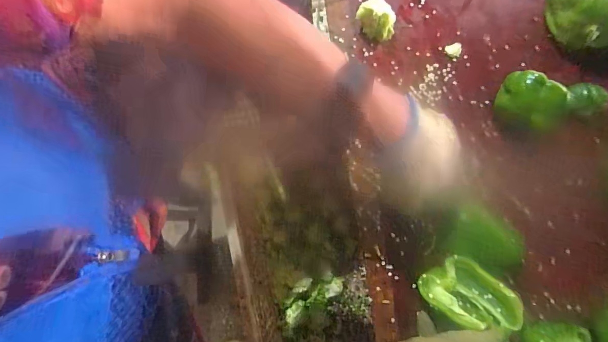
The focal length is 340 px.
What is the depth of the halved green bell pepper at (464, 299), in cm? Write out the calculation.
Endpoints: (431, 268), (517, 332)
Real size: about 11.6 cm
Size in pixels = sqrt((517 - 431)^2 + (332 - 268)^2) = 107 px
Distance = focal length * real size / size in pixels = 340 * 11.6 / 107 = 36.9 cm
